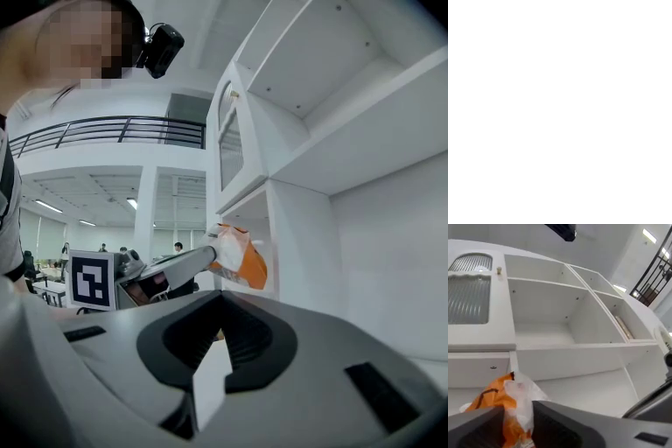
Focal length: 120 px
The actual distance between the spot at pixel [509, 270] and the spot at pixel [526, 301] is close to 295 millimetres.
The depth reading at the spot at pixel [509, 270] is 643 millimetres.
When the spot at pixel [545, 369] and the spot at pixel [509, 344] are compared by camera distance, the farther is the spot at pixel [545, 369].
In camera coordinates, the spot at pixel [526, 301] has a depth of 525 millimetres.
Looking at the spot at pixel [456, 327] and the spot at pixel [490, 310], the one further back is the spot at pixel [490, 310].
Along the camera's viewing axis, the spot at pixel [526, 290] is 484 millimetres out.
